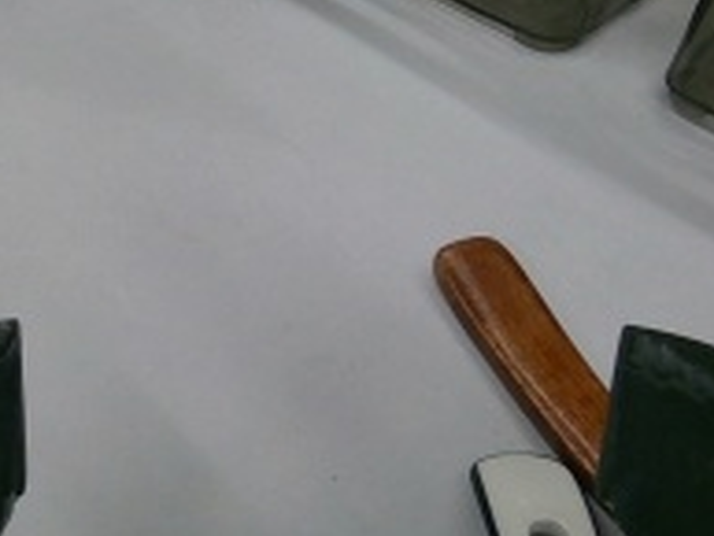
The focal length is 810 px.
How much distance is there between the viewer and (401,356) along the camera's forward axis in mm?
159

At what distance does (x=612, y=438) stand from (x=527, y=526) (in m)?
0.04

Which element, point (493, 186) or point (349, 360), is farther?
point (493, 186)

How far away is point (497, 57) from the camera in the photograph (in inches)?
8.83

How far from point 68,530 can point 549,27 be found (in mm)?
173

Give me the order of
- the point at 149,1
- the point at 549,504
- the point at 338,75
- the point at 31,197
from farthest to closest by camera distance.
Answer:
the point at 149,1
the point at 338,75
the point at 31,197
the point at 549,504

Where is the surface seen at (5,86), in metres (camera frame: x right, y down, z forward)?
(-0.095, -0.050, 0.209)

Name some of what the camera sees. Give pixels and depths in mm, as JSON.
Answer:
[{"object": "wooden handle", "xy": [527, 349], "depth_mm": 156}]

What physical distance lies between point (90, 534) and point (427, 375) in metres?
0.07

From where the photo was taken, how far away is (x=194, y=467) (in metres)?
0.14

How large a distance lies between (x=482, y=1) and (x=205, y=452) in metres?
0.15

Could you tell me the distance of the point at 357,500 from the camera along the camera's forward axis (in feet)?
0.45

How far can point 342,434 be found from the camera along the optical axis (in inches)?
5.77

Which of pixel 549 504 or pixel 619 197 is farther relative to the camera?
pixel 619 197

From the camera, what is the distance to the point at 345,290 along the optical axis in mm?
169

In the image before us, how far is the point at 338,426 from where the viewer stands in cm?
14.7

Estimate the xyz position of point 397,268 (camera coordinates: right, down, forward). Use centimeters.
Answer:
(0.8, 0.0, 17.4)

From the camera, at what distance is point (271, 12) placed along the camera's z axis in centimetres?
23.5
